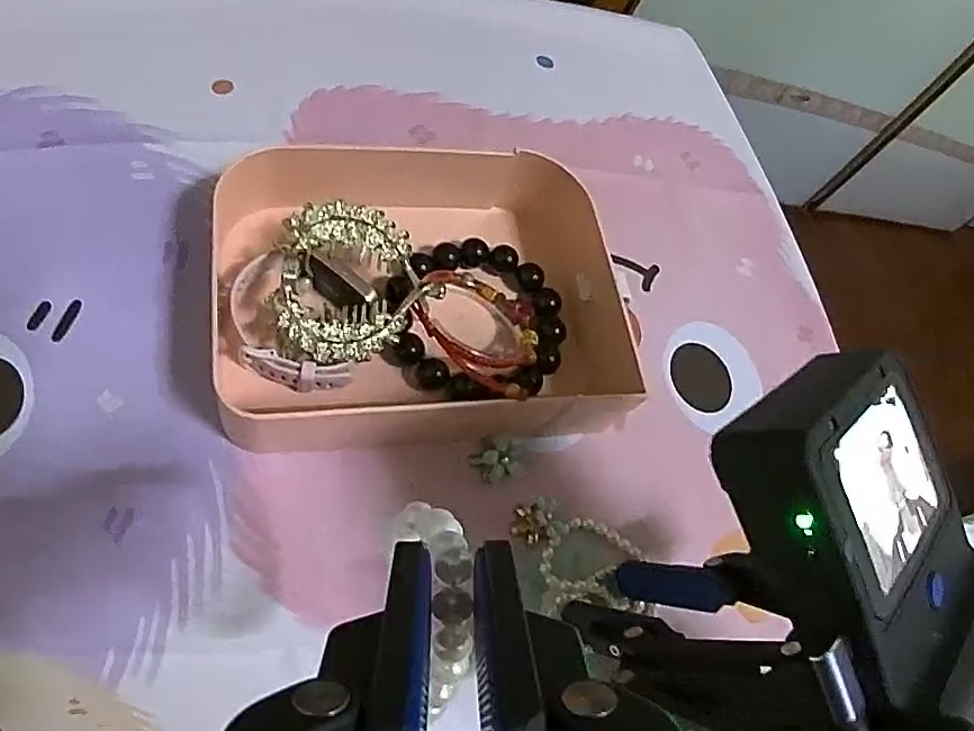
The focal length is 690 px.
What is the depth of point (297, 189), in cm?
32.0
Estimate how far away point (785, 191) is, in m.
1.398
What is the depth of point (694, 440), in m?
0.346
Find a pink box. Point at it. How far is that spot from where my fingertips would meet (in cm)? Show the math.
Where the fingertips would meet: at (436, 571), depth ≈ 13.1 cm
Pink box: at (520, 198), depth ≈ 35.5 cm
Forward = object depth − fingertip depth = 35.5 − 13.1 = 22.4 cm
Right of the fingertips ≈ 4.4 cm
Down from the fingertips ≈ -13.6 cm
Distance = √(forward² + right² + down²) = √(22.4² + 4.4² + (-13.6)²) = 26.6 cm
